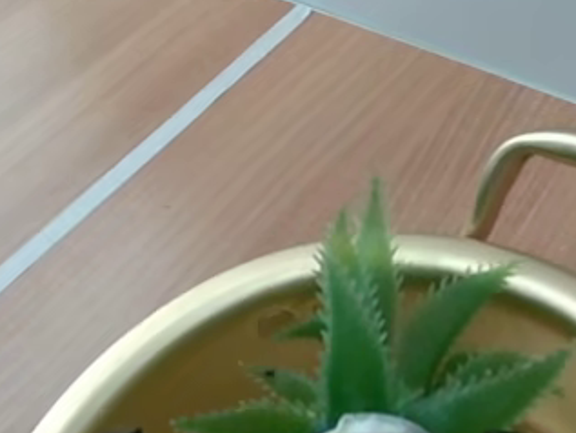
depth from camera for the point at <131, 250>
A. 270.6 centimetres B. 62.0 centimetres C. 29.7 centimetres D. 129.5 centimetres
C.
depth from camera for the point at <542, 262>
A. 26.5 centimetres B. 15.6 centimetres
B.
depth from camera for the point at <113, 90>
A. 62.7 centimetres B. 21.9 centimetres C. 12.9 centimetres D. 37.1 centimetres
D.
depth from camera for the point at <522, 71>
A. 62.6 centimetres B. 29.6 centimetres
B.
depth from camera for the point at <64, 137>
A. 69.7 centimetres B. 35.5 centimetres C. 136.7 centimetres D. 268.2 centimetres
B.
depth from camera for the point at <351, 110>
A. 22.3 centimetres B. 31.7 centimetres
B.
From this vantage point, how far off is the point at <331, 133>?
A. 31.0 centimetres B. 57.9 centimetres
A.
